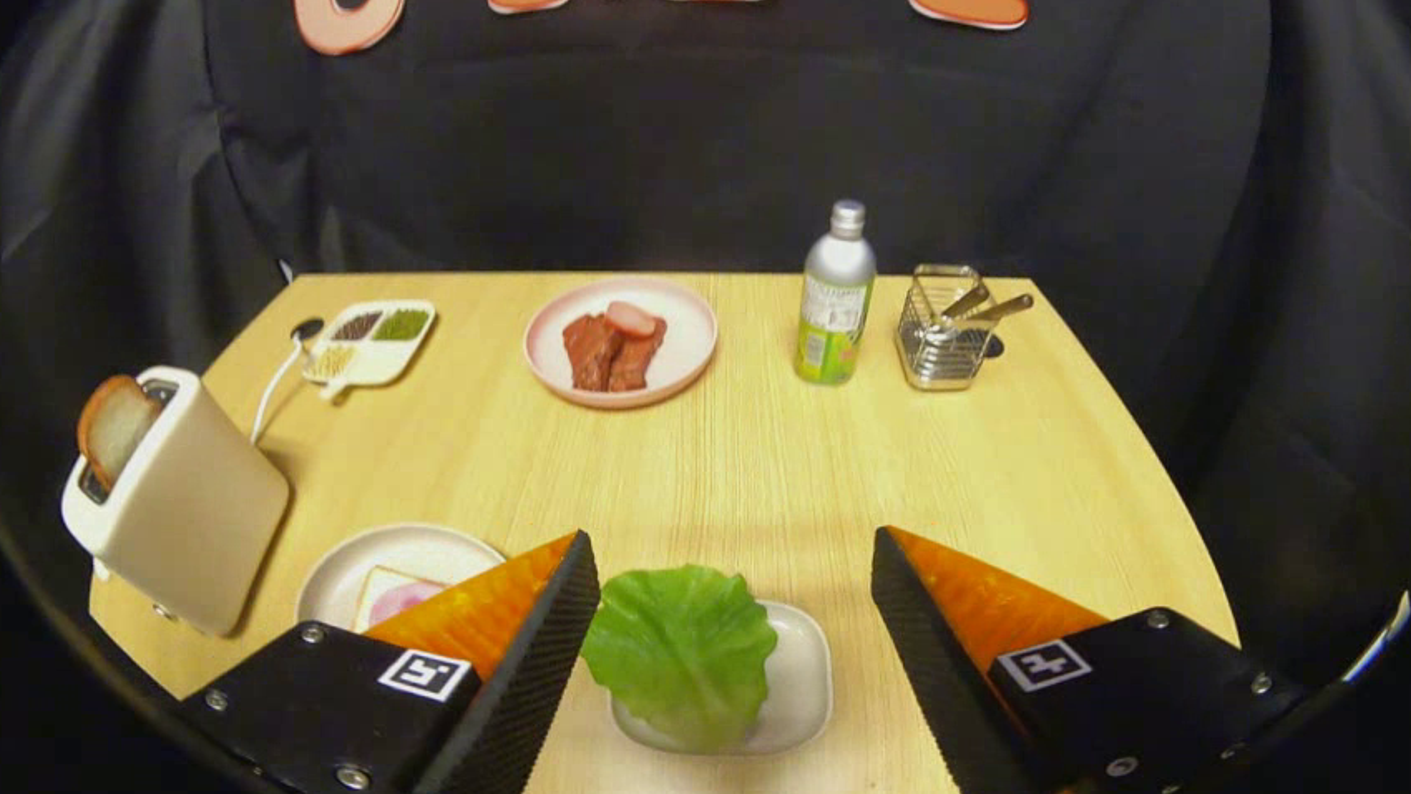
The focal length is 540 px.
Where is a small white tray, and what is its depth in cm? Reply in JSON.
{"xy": [375, 362], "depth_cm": 51.6}
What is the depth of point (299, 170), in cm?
78.3
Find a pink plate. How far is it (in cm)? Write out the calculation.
Location: (663, 296)
Endpoints: (526, 360), (715, 326)
Size in pixels = √((715 − 526)² + (360 − 326)²) = 192 px
True size ≈ 20.9 cm
Depth = focal length × true size ÷ size in pixels = 540 × 20.9 ÷ 192 = 58.8 cm
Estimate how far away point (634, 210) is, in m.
0.738
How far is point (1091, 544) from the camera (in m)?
0.348
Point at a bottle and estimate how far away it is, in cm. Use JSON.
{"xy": [840, 259], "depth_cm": 44.4}
